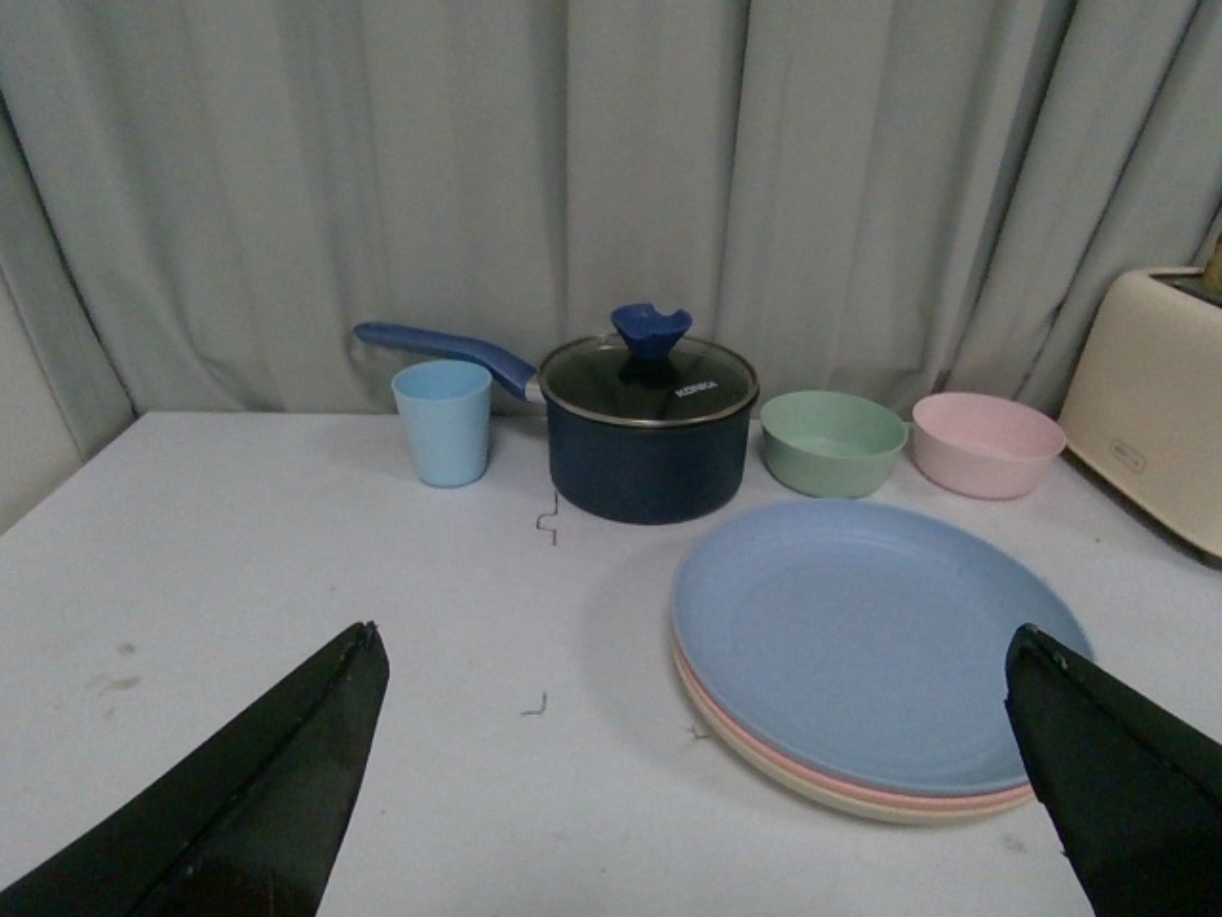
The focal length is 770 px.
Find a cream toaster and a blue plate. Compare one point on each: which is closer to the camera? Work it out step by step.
Cream toaster: at (1142, 402), depth ~ 58.9 cm
Blue plate: at (846, 625), depth ~ 46.3 cm
Comparison: 46.3 < 58.9
Closer to the camera: blue plate
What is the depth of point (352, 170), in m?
0.579
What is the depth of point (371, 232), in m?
0.606
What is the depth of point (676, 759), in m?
0.387
